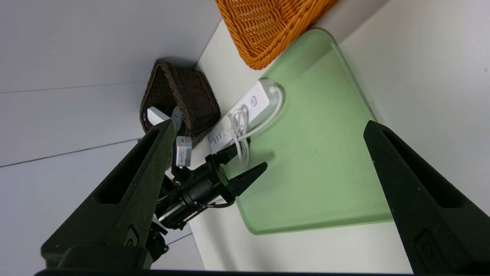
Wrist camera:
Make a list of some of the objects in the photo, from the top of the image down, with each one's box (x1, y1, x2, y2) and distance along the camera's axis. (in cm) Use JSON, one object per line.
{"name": "orange wicker basket", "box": [216, 0, 339, 70], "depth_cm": 35.1}
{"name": "green tray", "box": [237, 29, 392, 235], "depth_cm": 38.1}
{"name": "dark brown wicker basket", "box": [140, 59, 220, 146], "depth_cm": 62.6}
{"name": "white power strip", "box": [207, 79, 279, 153], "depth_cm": 41.4}
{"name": "gray round object", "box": [172, 106, 184, 133], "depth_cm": 59.3}
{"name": "white plastic object", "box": [147, 107, 170, 126], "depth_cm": 67.9}

